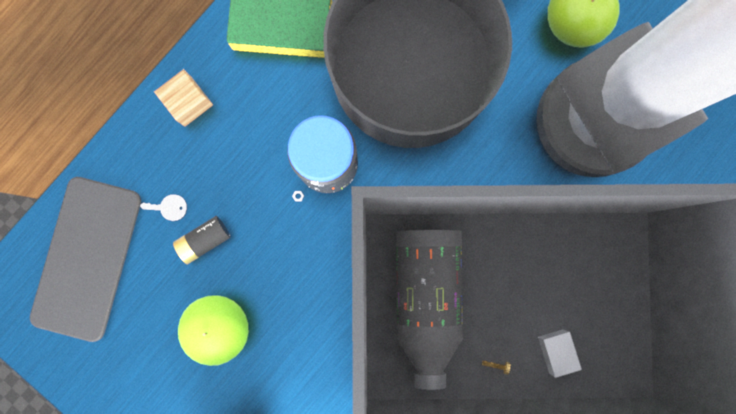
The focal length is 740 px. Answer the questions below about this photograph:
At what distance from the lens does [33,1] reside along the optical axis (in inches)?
38.41

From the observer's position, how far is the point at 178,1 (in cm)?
132.0

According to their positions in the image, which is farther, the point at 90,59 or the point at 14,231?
the point at 90,59

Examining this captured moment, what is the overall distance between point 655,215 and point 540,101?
6.24 inches

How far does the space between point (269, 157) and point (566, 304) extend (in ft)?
1.094

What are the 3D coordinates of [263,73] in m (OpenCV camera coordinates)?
(-0.108, -0.137, 0.764)

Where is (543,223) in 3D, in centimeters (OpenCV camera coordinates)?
(17.7, 1.7, 74.9)

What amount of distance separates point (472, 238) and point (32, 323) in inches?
17.61

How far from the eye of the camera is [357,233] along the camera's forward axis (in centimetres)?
53.3

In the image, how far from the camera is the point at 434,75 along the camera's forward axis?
0.759m

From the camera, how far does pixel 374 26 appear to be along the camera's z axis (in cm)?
76.3

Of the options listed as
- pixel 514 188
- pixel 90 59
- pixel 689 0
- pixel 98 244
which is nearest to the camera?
pixel 689 0

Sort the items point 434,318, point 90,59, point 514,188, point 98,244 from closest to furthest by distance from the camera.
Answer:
point 514,188
point 434,318
point 98,244
point 90,59

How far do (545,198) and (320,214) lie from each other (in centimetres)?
27.0

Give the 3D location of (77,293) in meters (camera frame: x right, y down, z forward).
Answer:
(-0.290, 0.086, 0.742)

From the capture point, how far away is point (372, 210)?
2.252 feet

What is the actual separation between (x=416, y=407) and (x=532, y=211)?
21.6 cm

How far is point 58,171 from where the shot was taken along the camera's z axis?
4.619 ft

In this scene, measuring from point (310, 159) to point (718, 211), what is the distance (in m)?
0.338

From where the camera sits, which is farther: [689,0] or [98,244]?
[98,244]

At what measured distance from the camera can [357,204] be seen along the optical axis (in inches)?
21.03

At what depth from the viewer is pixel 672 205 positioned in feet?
2.123
